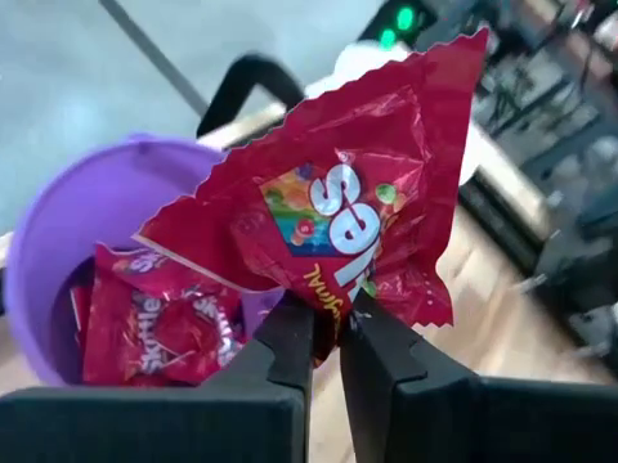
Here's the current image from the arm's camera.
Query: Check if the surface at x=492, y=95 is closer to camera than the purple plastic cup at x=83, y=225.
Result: no
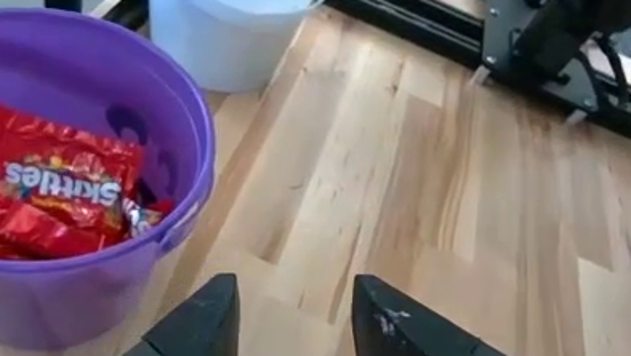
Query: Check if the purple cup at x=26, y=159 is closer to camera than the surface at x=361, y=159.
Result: yes
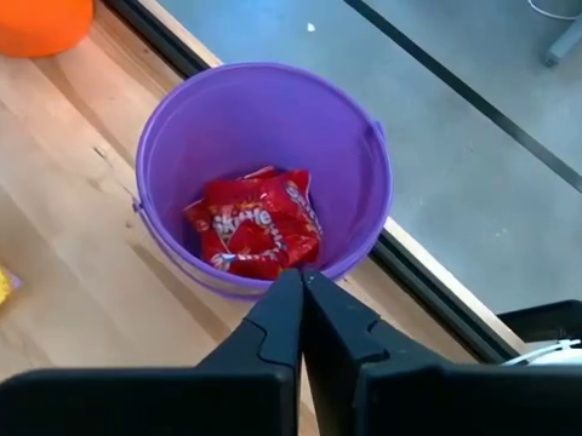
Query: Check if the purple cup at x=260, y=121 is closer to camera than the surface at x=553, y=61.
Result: yes
